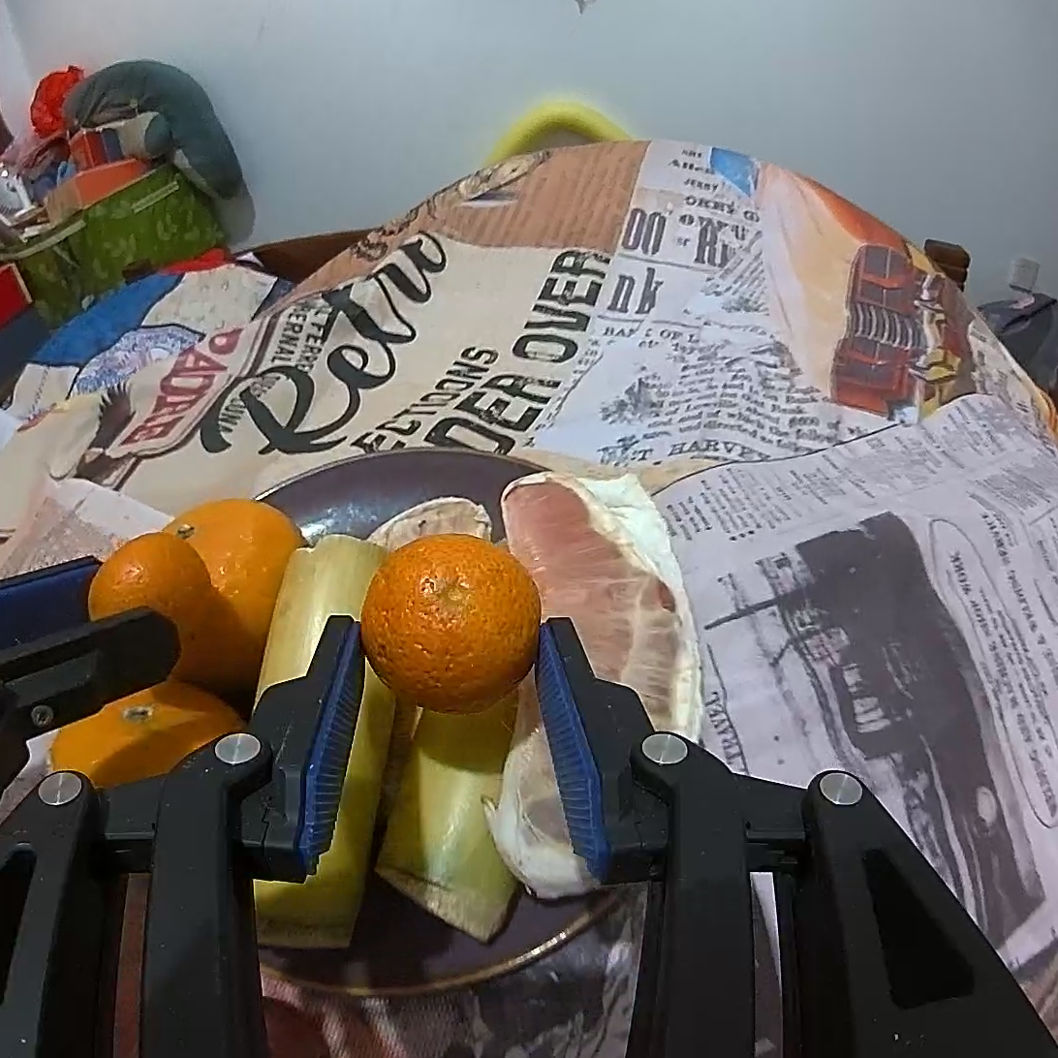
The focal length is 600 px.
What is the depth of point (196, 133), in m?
1.26
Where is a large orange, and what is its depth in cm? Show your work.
Pixel: (452, 611)
Edge pixels: (362, 609), (537, 636)
Apparent size = sqrt((537 - 362)**2 + (636 - 609)**2) = 177 px
Real size ~ 3.5 cm
Depth = focal length * real size / apparent size = 600 * 3.5 / 177 = 11.9 cm
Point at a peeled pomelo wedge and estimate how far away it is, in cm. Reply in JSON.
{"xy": [593, 542], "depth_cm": 16.0}
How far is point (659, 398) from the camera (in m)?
0.30
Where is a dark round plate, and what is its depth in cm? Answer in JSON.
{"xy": [404, 952], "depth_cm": 11.8}
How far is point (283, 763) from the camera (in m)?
0.07
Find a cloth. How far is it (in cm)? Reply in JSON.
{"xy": [673, 314], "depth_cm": 36.3}
